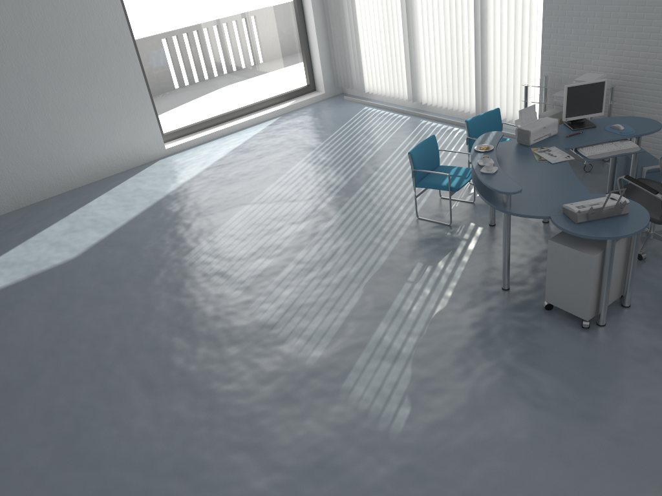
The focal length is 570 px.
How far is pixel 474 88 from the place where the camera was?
7.63 m

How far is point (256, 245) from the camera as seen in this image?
580 cm

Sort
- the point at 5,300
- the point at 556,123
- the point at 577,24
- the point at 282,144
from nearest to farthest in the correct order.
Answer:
the point at 556,123 < the point at 5,300 < the point at 577,24 < the point at 282,144

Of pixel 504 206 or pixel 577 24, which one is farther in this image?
pixel 577 24

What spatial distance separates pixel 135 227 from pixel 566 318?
15.4 ft

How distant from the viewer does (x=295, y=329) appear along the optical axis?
454cm

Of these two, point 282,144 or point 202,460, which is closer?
point 202,460

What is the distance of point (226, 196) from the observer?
22.9 ft

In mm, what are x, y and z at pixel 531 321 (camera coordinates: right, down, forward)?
(1474, 543, 4209)

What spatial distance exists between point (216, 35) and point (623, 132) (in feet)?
20.2

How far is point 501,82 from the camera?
23.5ft

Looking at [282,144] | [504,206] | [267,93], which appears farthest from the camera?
[267,93]

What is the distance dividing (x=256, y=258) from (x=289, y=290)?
73cm

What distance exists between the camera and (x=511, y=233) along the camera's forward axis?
5.30 m

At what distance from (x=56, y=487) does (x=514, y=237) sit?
4.09 metres

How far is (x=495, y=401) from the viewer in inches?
142

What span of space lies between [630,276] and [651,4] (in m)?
2.94

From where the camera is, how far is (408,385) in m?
3.84

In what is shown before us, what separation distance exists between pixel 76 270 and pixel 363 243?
2970mm

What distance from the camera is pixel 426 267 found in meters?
5.03

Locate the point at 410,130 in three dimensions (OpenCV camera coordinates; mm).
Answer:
(1119, -1654, 8037)

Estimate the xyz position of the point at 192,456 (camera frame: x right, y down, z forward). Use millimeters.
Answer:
(-867, 1304, 3585)

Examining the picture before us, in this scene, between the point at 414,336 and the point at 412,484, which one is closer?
the point at 412,484
